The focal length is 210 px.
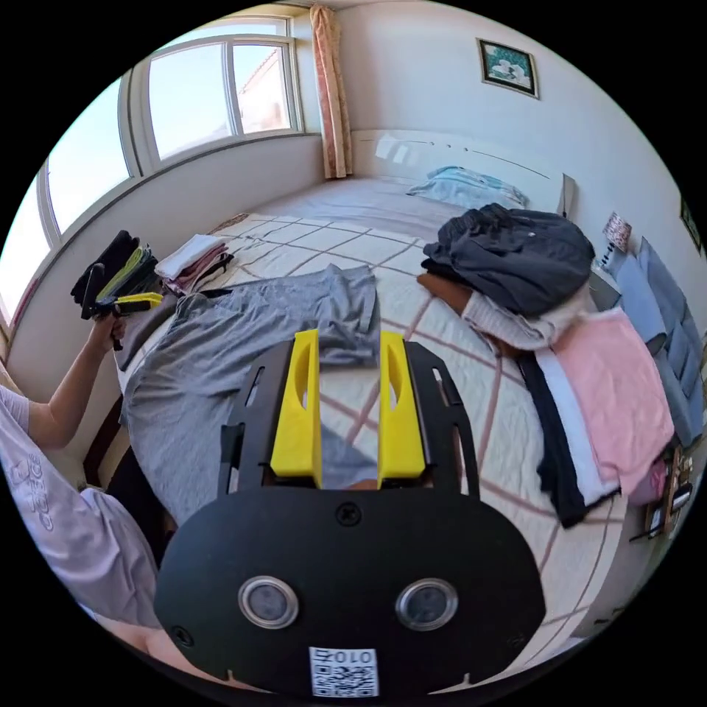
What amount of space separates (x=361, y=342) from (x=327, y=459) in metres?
0.195

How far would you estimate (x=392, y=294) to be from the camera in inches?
16.92

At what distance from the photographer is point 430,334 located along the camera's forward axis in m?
0.362

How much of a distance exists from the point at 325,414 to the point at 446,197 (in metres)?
1.411

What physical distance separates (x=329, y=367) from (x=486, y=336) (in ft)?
0.955

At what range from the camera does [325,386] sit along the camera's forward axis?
1.016ft

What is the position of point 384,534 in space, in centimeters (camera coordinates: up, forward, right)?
(-4.3, 4.1, 0.8)

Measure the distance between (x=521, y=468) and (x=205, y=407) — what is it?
0.501 m

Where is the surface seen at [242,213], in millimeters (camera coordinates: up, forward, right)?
(921, 968, -687)

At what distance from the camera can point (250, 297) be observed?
0.447 meters

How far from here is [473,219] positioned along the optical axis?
0.312m

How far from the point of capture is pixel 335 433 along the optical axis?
26.7cm

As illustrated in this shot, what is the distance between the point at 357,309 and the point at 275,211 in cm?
96.4

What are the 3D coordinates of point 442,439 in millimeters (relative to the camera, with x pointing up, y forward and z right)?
(-27, 67, 32)

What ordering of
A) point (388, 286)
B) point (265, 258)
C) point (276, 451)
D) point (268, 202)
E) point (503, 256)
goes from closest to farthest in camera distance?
point (276, 451) < point (503, 256) < point (388, 286) < point (265, 258) < point (268, 202)

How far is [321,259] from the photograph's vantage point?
53.0cm

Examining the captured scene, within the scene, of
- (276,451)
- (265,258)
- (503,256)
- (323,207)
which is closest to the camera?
(276,451)

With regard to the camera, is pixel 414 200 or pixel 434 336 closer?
pixel 434 336

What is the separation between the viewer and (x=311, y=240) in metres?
0.616

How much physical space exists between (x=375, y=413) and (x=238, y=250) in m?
0.750

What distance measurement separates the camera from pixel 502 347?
0.978 ft

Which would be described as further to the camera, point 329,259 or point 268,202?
point 268,202

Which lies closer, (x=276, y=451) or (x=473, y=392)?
(x=276, y=451)
